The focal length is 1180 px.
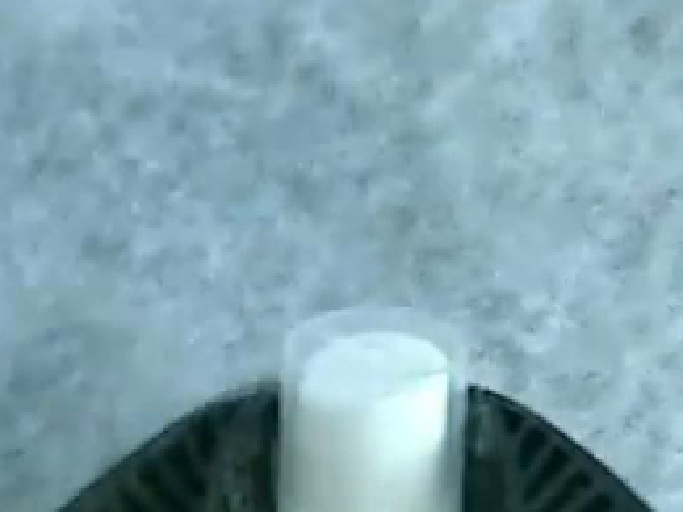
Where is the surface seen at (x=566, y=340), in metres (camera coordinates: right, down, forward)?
(0.029, 0.011, 0.154)

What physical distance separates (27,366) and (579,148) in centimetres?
7.2

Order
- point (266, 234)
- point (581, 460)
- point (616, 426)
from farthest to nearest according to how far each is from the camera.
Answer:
point (616, 426)
point (266, 234)
point (581, 460)

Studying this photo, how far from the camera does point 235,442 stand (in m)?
0.112

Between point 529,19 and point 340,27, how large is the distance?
0.085 feet

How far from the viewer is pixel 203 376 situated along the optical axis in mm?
133

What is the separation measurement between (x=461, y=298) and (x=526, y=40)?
0.033 meters

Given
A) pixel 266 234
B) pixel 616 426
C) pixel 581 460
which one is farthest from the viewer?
pixel 616 426

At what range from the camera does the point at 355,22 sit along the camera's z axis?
13.3 centimetres

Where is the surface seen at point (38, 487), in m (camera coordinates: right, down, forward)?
(-0.032, 0.024, 0.127)

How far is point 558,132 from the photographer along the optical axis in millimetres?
148

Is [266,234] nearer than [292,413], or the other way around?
[292,413]

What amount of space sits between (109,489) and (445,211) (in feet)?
0.184

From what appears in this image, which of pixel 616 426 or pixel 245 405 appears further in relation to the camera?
pixel 616 426

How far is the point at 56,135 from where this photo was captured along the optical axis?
12.1cm

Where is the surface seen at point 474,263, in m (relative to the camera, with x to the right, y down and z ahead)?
(0.016, 0.001, 0.146)

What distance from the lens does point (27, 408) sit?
0.410ft

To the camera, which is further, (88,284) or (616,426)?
(616,426)

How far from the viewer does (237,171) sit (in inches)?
5.13

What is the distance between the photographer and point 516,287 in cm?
14.9

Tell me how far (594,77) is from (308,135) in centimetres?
4.1

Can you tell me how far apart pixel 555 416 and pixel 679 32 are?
0.053 metres

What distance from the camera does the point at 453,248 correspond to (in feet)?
0.474
